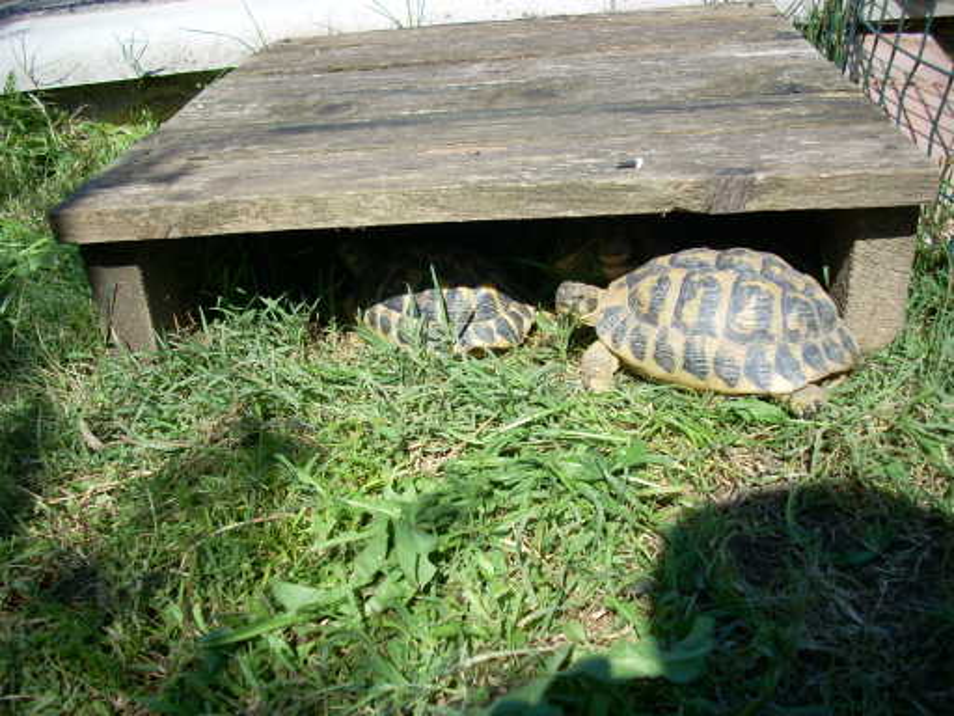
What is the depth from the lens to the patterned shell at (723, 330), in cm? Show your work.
Edges: (591, 327), (854, 338)
Physical span parallel to the image plane ≈ 19.1 cm
Span in the image = √((854 − 591)² + (338 − 327)²) = 263 px
Focal length ≈ 1020 px
Distance = focal length × physical span / span in the image = 1020 × 19.1 / 263 = 74.1 cm
